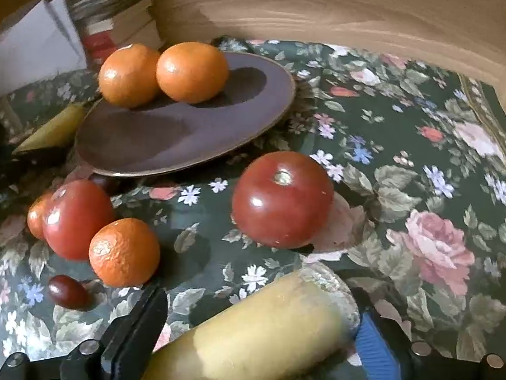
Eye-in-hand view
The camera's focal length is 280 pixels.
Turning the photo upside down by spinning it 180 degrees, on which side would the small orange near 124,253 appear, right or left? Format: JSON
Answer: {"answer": "right"}
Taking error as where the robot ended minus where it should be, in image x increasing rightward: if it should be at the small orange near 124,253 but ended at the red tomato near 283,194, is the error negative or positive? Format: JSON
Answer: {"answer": "positive"}
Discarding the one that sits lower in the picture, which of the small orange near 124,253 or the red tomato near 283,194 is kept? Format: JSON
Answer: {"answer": "the red tomato"}
